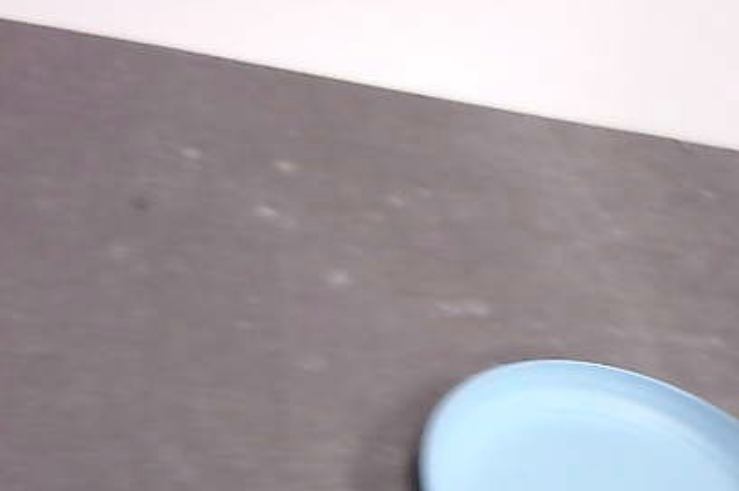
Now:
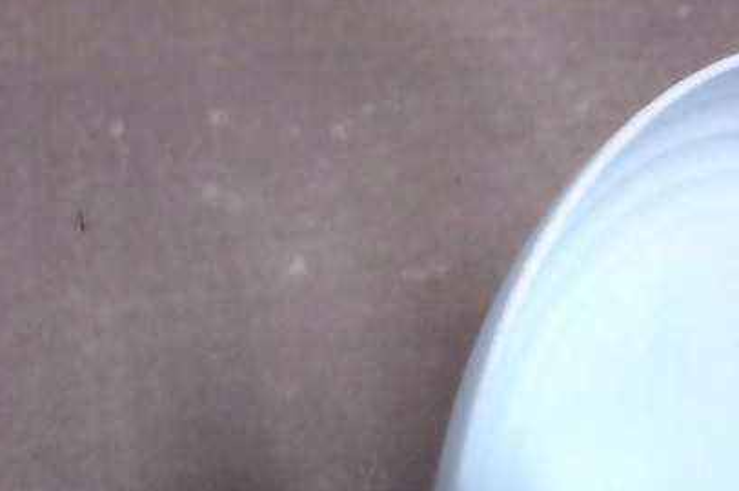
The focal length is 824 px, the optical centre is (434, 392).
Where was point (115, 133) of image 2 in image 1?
[189, 155]
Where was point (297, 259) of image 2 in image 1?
[341, 272]
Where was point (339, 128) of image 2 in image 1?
[396, 198]
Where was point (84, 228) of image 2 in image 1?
[143, 208]
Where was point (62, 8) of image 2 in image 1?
[163, 72]
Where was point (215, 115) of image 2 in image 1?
[285, 165]
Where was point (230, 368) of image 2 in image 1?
[258, 335]
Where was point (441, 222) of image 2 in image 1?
[482, 279]
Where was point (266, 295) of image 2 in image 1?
[306, 291]
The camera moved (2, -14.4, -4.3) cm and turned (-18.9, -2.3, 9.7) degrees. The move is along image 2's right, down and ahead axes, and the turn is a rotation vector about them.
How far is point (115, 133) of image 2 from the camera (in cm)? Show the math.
Same point in image 1: (189, 155)
Lens distortion: small
With the camera's turn undone = (189, 155) rotated by (18.9, 2.3, -9.7) degrees = (122, -123)
Disparity in y = -123 - 133 = -256 px
Pixels from centre = -123 - 392 = -515 px
Depth = (focal length × move down - pixels from centre × move ahead) / disparity = (824 × (-14.4) - (-515) × (-4.3)) / (-256) = (-11865.6 - 2214.5) / (-256) = -14080.1 / (-256) = 55.0 cm
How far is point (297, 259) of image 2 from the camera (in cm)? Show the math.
Same point in image 1: (341, 272)
Lens distortion: small
With the camera's turn undone = (341, 272) rotated by (18.9, 2.3, -9.7) degrees = (321, -11)
Disparity in y = -11 - 259 = -270 px
Pixels from centre = -11 - 392 = -403 px
Depth = (focal length × move down - pixels from centre × move ahead) / disparity = (824 × (-14.4) - (-403) × (-4.3)) / (-270) = (-11865.6 - 1732.9) / (-270) = -13598.5 / (-270) = 50.4 cm
